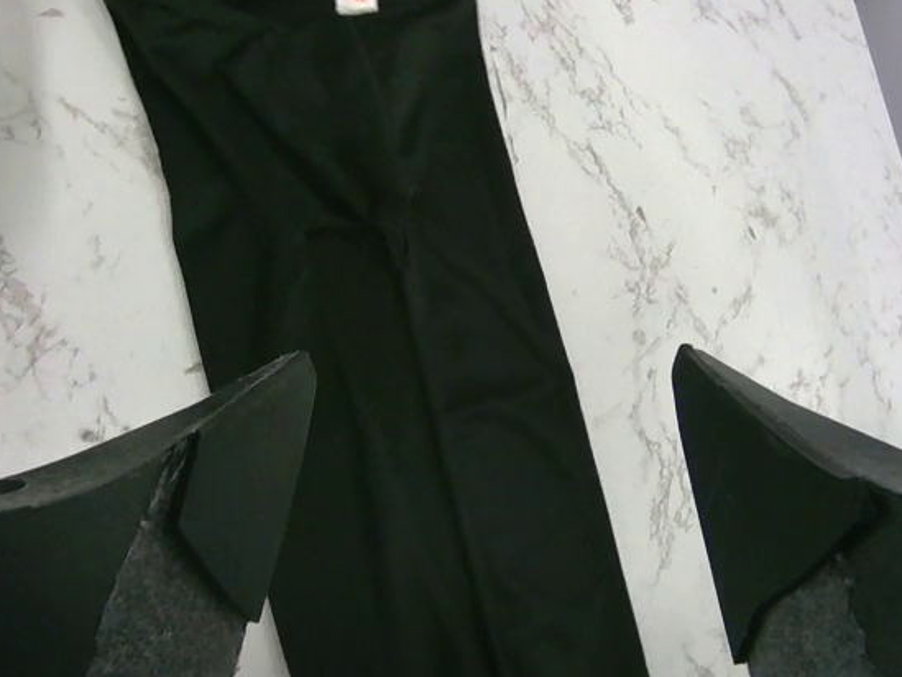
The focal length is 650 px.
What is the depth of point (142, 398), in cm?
35.5
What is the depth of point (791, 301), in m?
0.602
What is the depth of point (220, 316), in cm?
38.0
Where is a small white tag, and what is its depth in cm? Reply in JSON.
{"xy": [354, 0], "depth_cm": 46.5}
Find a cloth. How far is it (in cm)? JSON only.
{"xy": [350, 230], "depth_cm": 42.5}
